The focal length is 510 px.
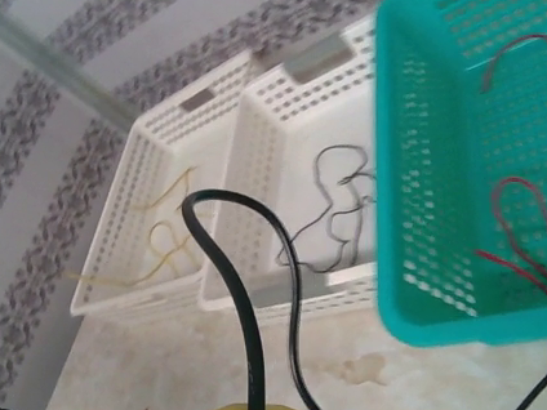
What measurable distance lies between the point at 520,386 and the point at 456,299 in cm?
6.9

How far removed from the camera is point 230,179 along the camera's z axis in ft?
1.800

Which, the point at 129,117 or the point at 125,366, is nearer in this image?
the point at 125,366

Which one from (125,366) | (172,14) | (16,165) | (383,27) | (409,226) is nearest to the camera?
(409,226)

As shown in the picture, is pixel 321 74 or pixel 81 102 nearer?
pixel 321 74

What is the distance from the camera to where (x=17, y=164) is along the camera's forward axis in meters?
0.795

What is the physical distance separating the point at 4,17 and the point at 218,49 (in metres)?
0.348

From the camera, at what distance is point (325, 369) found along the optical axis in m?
0.441

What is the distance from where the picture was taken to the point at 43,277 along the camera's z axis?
79.6cm

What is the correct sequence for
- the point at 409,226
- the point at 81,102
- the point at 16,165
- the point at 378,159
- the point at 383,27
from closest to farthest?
the point at 409,226, the point at 378,159, the point at 383,27, the point at 16,165, the point at 81,102

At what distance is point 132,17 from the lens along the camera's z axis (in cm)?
73.8

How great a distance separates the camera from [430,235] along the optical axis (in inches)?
14.50

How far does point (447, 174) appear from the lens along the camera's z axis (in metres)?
0.422

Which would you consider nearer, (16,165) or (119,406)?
(119,406)

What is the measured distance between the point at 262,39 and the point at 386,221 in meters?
0.447

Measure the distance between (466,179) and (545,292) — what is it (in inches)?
4.74

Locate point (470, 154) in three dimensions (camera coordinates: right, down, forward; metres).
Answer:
(0.172, -0.044, 0.455)

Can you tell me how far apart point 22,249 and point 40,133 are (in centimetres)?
19.5

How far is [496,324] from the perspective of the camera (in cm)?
26.3

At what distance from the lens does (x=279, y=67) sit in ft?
1.941

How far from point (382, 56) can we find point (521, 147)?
138mm

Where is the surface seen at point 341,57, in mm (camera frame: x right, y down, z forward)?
(73, -159, 565)

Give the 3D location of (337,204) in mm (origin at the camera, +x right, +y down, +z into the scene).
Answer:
(66, 0, 534)
